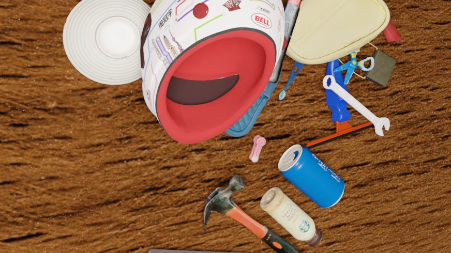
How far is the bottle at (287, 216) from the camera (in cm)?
103.9
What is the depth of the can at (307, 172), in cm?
104.2
